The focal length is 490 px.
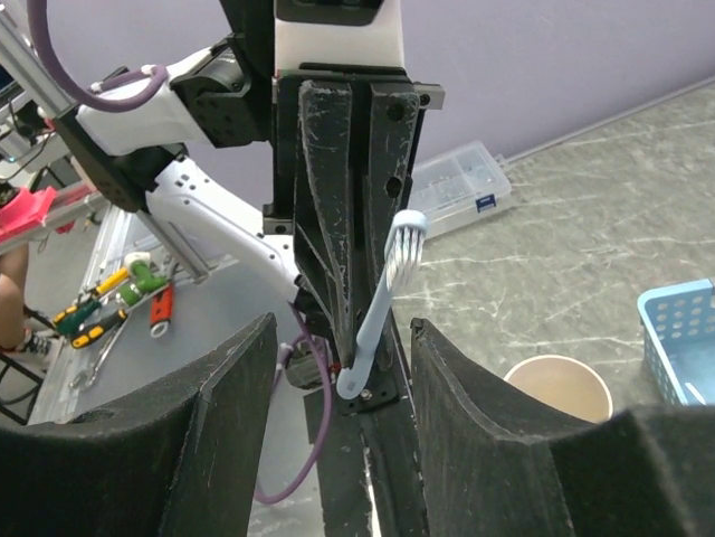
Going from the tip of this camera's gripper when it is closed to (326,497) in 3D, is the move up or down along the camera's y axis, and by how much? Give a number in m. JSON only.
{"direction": "down", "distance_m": 0.219}

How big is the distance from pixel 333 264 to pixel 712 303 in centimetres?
40.9

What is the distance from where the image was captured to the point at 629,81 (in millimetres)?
768

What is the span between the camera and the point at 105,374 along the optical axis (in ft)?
2.482

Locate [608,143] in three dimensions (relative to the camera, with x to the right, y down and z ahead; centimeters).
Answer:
(37.4, -18.6, 71.6)

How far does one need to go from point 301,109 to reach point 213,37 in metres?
0.516

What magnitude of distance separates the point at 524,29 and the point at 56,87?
2.087 feet

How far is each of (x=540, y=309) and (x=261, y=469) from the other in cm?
37.1

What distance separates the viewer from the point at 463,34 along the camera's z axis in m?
0.678

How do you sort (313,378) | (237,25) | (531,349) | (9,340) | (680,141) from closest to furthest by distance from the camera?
(237,25) < (531,349) < (313,378) < (680,141) < (9,340)

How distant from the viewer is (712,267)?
1.731 feet

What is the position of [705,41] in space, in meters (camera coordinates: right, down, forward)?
(0.544, -0.354, 0.745)

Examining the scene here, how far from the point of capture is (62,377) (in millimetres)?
795

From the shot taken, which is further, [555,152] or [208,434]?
[555,152]

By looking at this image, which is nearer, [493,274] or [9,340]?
[493,274]

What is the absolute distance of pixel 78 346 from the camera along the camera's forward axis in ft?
2.668

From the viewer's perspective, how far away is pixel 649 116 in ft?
2.374

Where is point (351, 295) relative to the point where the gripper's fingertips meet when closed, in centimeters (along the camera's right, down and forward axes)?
(0.2, -0.6, 6.6)

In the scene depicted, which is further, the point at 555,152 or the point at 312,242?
the point at 555,152

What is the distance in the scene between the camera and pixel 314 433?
1.828ft

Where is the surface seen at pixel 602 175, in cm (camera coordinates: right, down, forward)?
(34.6, -13.1, 67.7)

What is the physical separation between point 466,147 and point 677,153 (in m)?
0.290

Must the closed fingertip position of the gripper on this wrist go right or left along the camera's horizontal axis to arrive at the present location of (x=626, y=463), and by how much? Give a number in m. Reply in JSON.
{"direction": "right", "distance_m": 0.024}

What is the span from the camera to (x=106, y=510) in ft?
0.184

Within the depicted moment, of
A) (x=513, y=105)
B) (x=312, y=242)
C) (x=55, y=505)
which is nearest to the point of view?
(x=55, y=505)

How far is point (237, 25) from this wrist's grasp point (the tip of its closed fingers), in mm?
217

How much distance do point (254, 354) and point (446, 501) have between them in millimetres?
56
